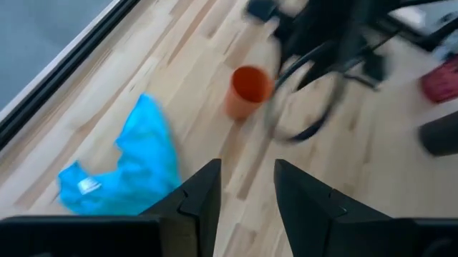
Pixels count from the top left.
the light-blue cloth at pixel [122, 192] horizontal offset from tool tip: 18.5 centimetres to the left
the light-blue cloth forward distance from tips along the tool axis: 21.7 centimetres
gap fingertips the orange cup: 38.4 centimetres
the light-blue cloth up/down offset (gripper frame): 16.5 centimetres down
